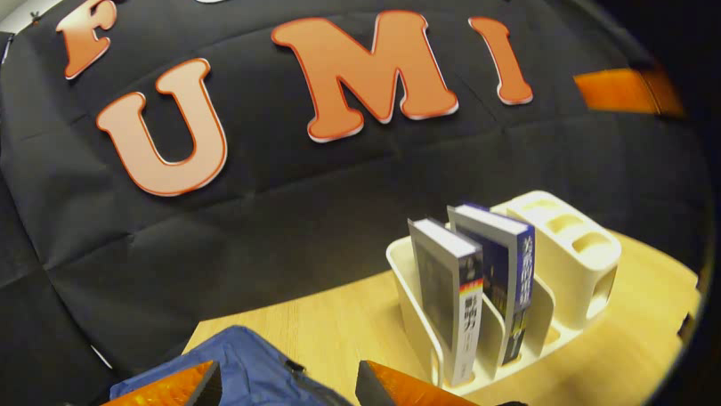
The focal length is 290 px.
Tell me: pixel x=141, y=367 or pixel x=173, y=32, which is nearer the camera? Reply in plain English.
Pixel x=173, y=32, it seems.
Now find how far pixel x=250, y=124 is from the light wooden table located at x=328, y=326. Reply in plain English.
~50.2 cm
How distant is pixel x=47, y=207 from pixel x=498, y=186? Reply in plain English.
Estimated: 112.5 cm.
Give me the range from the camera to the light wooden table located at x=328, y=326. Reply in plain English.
I'd say 54.2 cm.
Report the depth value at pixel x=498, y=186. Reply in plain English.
The camera is 67.1 cm from pixel x=498, y=186.
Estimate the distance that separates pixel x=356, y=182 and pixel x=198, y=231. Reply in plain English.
About 38.3 cm, straight-line.
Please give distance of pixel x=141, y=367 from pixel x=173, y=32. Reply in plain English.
Estimated: 100.8 cm.
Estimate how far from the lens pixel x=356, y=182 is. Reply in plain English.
I'd estimate 62.8 cm.
